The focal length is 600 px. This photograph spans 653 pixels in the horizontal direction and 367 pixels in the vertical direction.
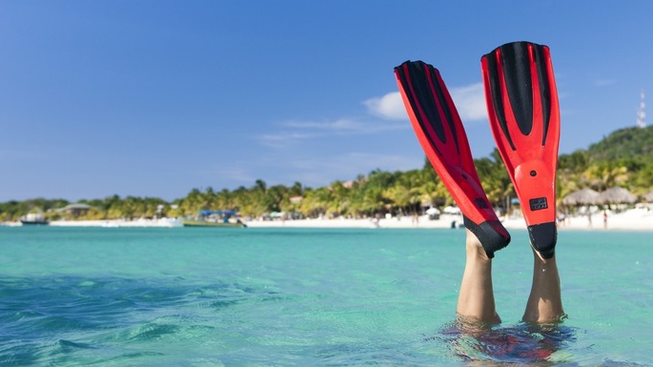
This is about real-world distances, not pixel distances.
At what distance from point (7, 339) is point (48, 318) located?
1.18 meters

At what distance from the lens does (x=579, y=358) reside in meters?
4.23

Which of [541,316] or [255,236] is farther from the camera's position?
[255,236]

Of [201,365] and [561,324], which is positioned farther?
[561,324]

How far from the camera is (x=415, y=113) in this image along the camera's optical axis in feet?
16.6

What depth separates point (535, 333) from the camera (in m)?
4.66

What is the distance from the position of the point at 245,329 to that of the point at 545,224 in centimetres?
303

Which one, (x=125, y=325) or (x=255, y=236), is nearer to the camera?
(x=125, y=325)

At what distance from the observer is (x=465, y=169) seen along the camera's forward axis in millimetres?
4895

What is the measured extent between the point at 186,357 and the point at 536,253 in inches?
108

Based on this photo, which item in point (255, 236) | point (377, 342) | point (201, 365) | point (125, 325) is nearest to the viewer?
point (201, 365)

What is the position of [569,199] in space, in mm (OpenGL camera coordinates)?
(22739, -1517, -55867)

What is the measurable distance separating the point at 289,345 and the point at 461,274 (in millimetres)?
7652

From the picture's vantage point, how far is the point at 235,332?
566cm

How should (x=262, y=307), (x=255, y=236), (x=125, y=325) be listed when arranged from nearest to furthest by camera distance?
(x=125, y=325)
(x=262, y=307)
(x=255, y=236)

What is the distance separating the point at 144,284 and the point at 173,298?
7.69 ft

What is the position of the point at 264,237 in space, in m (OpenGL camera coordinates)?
(-4.38, -3.85, -42.37)

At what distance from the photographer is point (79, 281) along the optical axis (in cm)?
1112

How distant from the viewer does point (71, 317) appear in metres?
6.55

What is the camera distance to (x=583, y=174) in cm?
6402

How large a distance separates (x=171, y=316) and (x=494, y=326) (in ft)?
12.0

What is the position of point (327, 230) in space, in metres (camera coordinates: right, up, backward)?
(0.12, -5.41, -69.28)

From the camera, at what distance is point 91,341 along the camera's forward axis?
521cm
